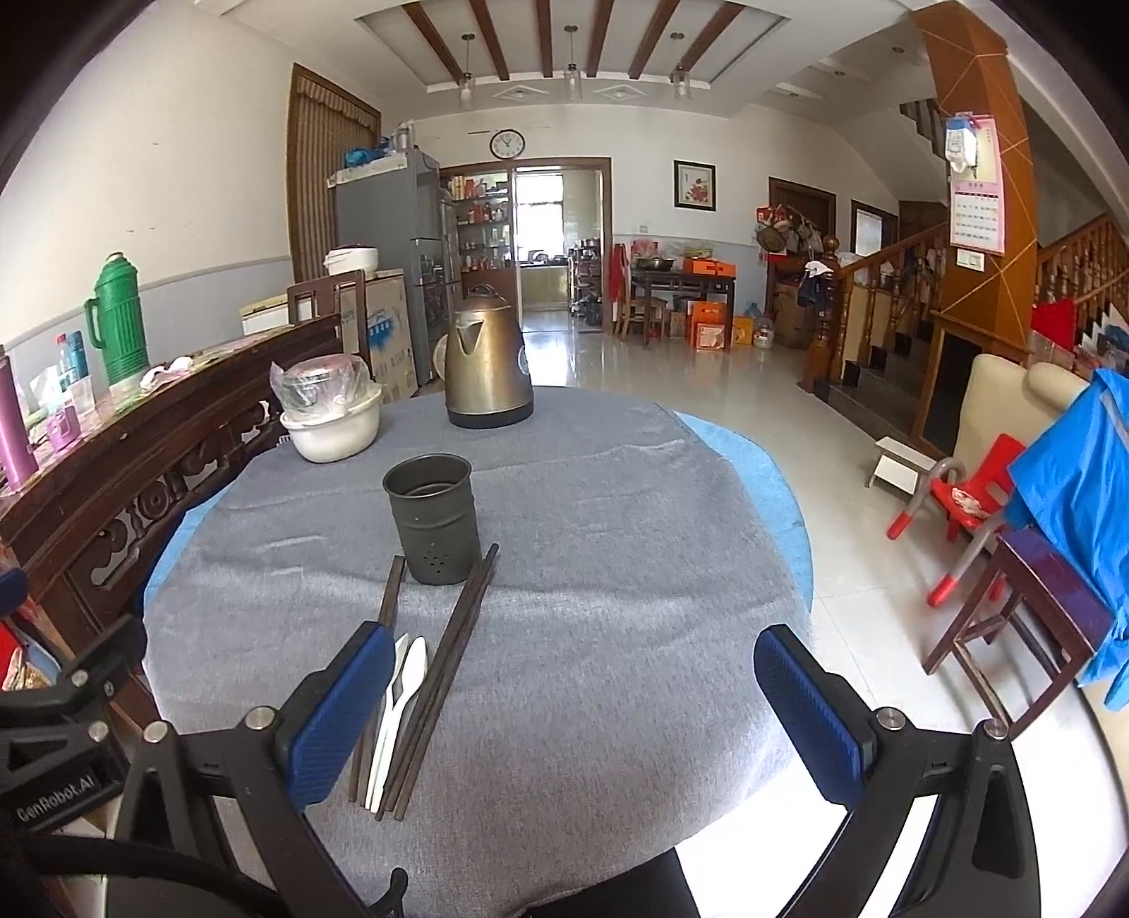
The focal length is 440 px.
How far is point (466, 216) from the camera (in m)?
3.402
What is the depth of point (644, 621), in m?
0.315
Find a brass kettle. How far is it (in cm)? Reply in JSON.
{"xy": [480, 355], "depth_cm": 60.1}
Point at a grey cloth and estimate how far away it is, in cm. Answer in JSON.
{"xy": [605, 722], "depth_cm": 24.4}
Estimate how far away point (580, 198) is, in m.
3.502
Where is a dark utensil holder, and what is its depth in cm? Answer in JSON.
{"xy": [421, 476], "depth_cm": 36.4}
